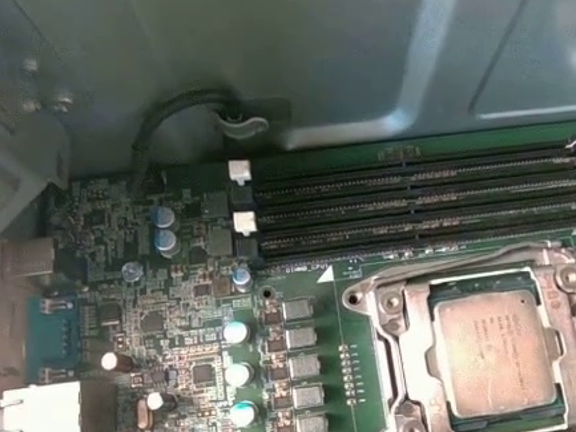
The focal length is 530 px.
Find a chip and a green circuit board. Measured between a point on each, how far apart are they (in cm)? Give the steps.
Chip: at (499, 356), depth: about 18.9 cm
Green circuit board: at (192, 371), depth: about 19.0 cm
Difference in the image plane: about 11.1 cm
Depth difference = 19.0 - 18.9 = 0.1 cm
Distance = sqrt(difference in the image plane^2 + depth difference^2) = sqrt(11.1^2 + 0.1^2) = 11.1 cm
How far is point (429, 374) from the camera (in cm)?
18.7
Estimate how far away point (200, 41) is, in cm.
15.1
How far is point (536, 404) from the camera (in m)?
0.185
